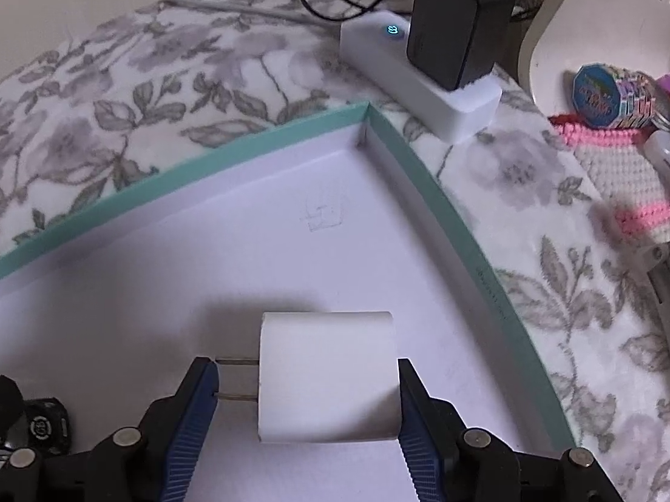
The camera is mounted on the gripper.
Is a leftward sweep from the image centre the one that risks meeting the black adapter? No.
Suppose an object were set at the exact midpoint of the black adapter and the white charger block located at 329,369. Would it show up left of the black adapter in the image? Yes.
